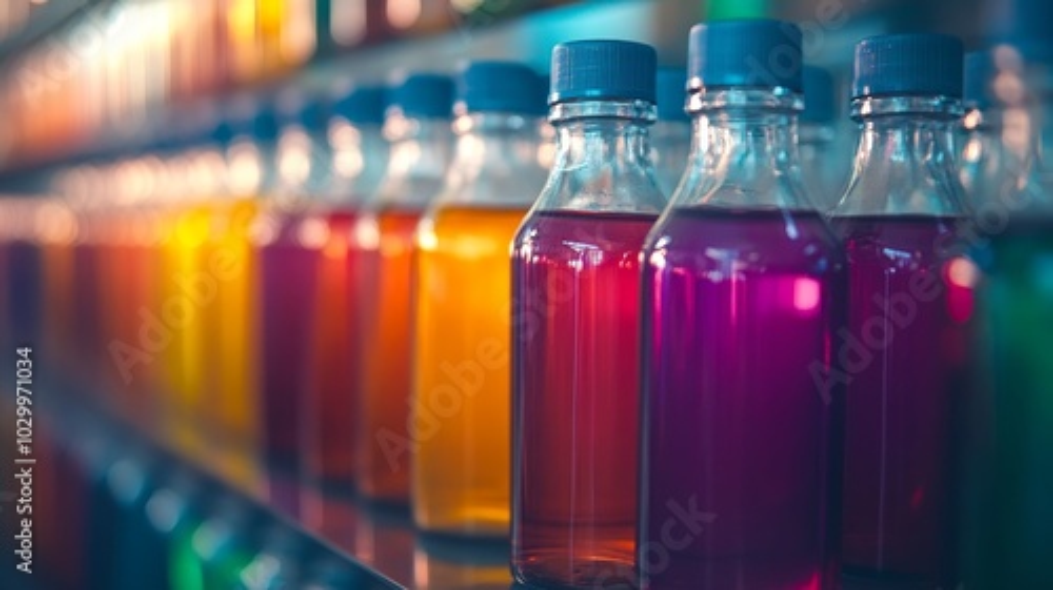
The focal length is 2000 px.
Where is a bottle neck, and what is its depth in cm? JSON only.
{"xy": [904, 159], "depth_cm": 71.6}
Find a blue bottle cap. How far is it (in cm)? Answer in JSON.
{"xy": [908, 66], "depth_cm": 68.0}
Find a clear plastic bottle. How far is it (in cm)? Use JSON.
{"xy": [470, 306], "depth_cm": 83.2}
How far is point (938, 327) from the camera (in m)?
0.699
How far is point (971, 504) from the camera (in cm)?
70.0
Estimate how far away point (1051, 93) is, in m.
0.730
